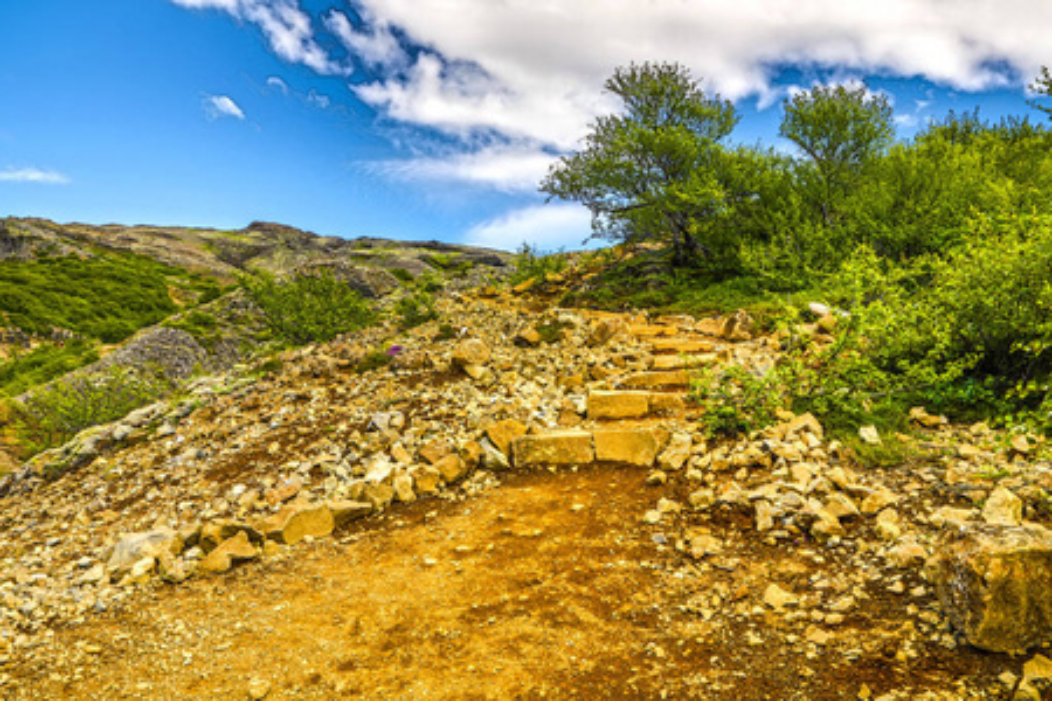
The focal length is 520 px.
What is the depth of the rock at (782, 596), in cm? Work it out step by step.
Edges: (766, 587), (796, 604)
Real size ~ 31.3 cm
Apparent size = sqrt((796 - 766)**2 + (604 - 587)**2) = 34 px
Depth = focal length * real size / apparent size = 520 * 31.3 / 34 = 478.7 cm
